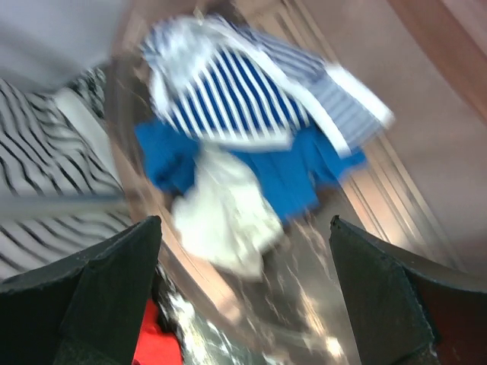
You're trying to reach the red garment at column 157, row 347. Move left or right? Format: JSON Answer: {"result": "left"}
